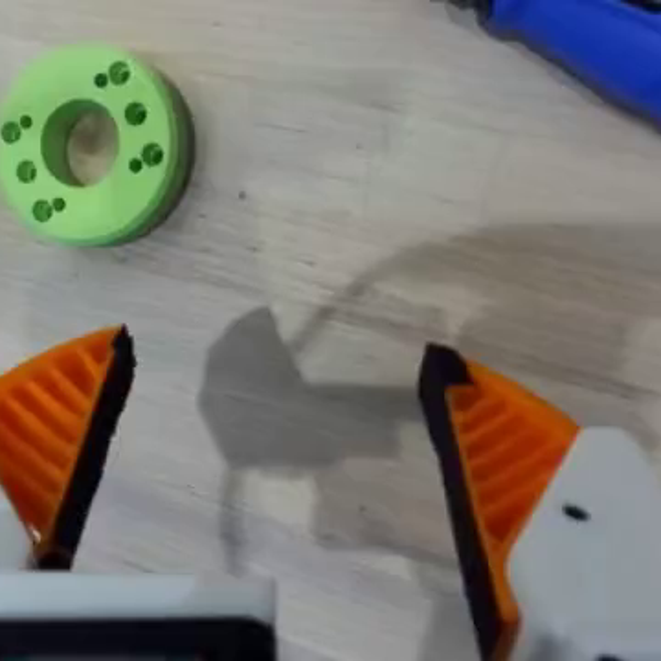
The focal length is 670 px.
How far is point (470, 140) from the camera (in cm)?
27.2
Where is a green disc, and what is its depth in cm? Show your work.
Position in the image: (79, 81)
Endpoints: (93, 46), (93, 245)
Size in the image = 245 - 46 = 199 px
Real size: about 8.5 cm
Depth = focal length * real size / size in the image = 670 * 8.5 / 199 = 28.6 cm
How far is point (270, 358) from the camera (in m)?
0.297
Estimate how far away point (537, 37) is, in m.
0.243
